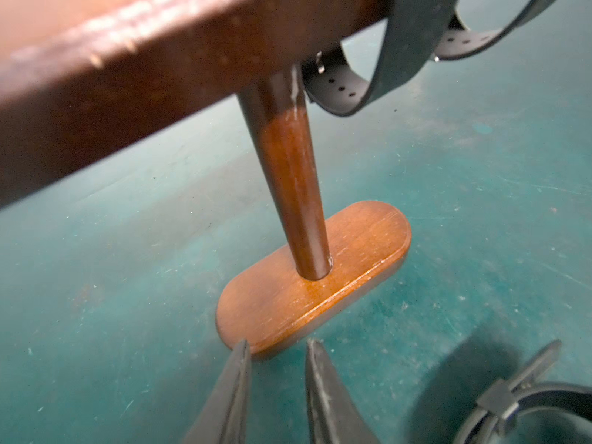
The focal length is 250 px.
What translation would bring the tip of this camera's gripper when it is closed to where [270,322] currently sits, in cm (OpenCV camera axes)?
(-0.6, 0.0, 3.1)

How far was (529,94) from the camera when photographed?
21.6 centimetres

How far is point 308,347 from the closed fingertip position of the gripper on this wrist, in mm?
12

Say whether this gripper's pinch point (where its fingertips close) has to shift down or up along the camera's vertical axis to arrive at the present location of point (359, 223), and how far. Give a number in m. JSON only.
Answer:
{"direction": "up", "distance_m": 0.047}

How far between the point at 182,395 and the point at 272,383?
49mm

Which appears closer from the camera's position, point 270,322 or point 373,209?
point 270,322

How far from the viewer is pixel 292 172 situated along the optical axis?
81 mm

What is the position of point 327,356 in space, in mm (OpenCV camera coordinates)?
(10, 42, 85)

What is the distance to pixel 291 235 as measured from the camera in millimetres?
107

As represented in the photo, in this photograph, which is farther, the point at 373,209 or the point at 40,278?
the point at 40,278

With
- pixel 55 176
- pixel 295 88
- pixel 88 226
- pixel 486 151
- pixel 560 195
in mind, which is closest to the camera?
pixel 55 176

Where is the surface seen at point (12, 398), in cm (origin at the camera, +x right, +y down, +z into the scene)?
(-17.5, 10.2, 14.3)

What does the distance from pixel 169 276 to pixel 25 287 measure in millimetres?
140

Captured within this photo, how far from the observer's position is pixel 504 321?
0.13 metres

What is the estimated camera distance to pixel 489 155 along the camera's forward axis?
0.610 feet

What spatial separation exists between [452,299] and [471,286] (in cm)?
1.2

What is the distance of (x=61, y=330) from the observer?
6.48 inches

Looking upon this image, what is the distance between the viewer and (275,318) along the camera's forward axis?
128mm

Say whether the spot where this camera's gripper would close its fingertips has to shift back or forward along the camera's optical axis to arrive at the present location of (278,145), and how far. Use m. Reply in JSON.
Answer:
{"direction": "back", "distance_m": 0.024}

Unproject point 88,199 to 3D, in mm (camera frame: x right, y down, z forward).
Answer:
(-225, -22, 252)

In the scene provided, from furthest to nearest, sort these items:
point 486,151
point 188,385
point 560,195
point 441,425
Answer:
point 486,151 → point 560,195 → point 188,385 → point 441,425

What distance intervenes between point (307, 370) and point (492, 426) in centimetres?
6.4

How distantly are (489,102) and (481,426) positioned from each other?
8.93 inches

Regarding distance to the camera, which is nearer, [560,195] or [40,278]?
[560,195]

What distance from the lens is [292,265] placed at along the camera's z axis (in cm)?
14.4

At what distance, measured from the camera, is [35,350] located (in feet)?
0.52

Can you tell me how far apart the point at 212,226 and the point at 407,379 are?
15.4 cm
